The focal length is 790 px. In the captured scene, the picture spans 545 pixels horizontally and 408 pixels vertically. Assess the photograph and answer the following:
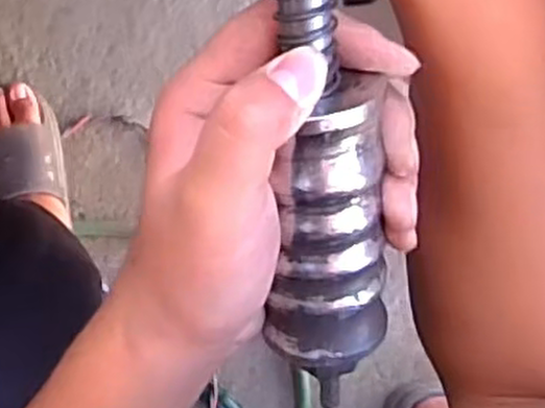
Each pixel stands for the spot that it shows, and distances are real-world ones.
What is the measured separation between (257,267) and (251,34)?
0.074 meters

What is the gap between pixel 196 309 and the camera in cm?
25.3

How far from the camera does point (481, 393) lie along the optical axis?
0.379m

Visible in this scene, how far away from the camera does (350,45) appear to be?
10.06 inches

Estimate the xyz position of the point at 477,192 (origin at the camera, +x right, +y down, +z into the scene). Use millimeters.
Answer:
(76, -4, 311)

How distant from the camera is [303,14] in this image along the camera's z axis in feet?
0.789

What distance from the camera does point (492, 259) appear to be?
0.327m

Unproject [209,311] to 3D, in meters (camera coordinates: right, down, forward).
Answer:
(-0.021, 0.035, 0.252)

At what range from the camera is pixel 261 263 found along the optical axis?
0.817ft

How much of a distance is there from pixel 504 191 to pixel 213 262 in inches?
4.97

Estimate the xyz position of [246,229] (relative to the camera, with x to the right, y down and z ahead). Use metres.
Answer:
(-0.008, 0.008, 0.239)

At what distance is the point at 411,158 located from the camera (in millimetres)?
260

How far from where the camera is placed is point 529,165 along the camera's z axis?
0.308 m

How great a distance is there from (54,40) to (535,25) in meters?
0.717

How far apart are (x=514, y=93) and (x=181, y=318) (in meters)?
0.141

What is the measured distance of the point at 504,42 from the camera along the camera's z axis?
281 mm

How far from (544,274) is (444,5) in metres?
0.121
